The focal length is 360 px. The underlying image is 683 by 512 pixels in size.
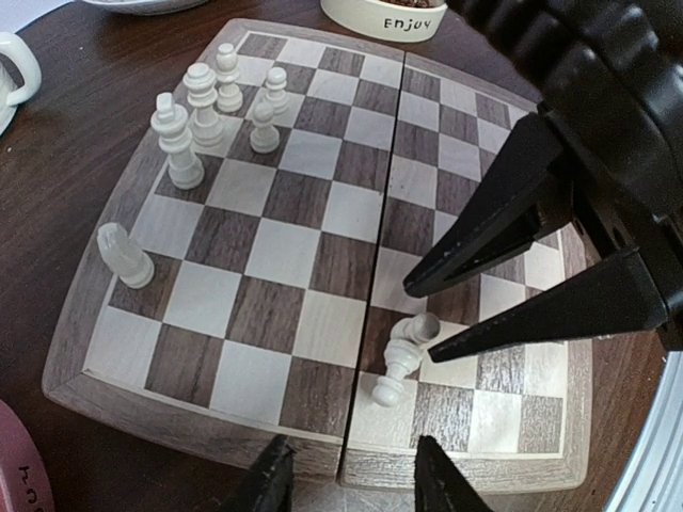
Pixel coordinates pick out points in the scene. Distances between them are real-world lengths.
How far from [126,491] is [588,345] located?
0.875ft

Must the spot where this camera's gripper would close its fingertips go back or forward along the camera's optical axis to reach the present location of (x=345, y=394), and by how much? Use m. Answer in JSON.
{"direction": "forward", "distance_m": 0.053}

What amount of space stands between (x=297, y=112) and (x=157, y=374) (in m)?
0.16

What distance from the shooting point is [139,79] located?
8.69 inches

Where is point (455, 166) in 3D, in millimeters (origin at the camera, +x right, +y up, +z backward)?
(63, 61, -207)

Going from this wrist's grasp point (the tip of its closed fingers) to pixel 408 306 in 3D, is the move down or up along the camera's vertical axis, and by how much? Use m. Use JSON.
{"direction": "up", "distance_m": 0.034}

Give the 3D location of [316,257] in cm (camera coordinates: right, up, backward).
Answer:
(-1.6, 0.4, -16.7)

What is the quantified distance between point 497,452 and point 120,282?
0.647 ft

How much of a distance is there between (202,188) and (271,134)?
0.05m

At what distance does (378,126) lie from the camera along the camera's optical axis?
0.678ft

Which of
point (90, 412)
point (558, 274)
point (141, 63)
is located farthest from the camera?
point (141, 63)

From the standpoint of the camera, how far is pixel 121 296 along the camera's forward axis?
0.465 feet

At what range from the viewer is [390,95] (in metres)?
0.22

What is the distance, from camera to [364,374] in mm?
151

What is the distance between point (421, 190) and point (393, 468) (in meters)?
0.14

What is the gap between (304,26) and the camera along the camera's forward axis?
0.28m

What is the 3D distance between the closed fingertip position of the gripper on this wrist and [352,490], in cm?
8.2

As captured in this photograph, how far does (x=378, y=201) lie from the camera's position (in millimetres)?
186

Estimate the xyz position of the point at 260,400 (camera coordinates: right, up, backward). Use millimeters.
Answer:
(-38, -56, -139)

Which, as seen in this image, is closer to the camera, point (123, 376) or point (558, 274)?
point (123, 376)

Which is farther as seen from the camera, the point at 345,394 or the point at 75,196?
the point at 75,196

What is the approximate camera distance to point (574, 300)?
0.09 m

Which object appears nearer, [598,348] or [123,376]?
[123,376]

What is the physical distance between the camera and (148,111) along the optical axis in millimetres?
211

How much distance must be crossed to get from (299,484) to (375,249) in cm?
12.1

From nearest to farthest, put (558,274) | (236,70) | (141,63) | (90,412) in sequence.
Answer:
(90,412) < (236,70) < (558,274) < (141,63)

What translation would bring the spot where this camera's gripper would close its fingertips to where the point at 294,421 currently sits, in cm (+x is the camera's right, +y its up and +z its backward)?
(-2.5, -1.1, -4.5)
